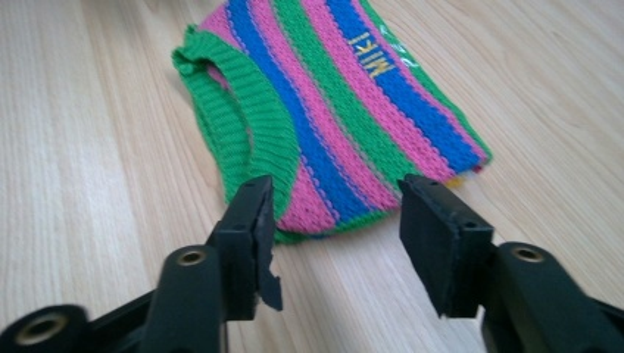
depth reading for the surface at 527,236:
17 centimeters
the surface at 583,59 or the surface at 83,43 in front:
the surface at 83,43
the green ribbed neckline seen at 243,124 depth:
17 centimeters
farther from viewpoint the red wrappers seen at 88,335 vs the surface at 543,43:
not in frame
